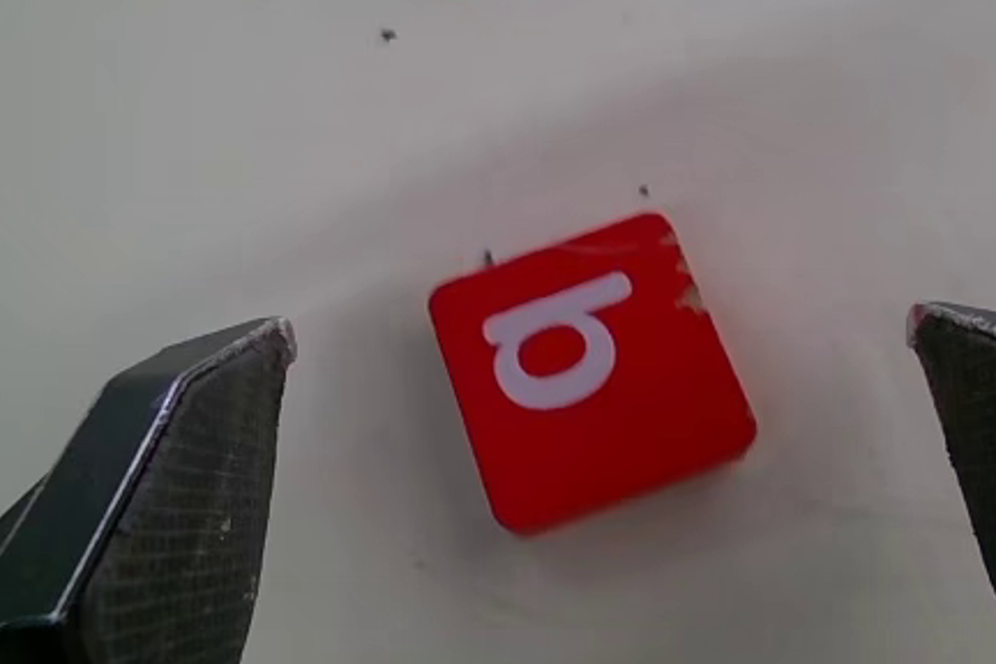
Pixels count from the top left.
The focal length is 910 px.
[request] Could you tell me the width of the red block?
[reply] 3.1 centimetres
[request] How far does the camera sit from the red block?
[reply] 10.6 centimetres
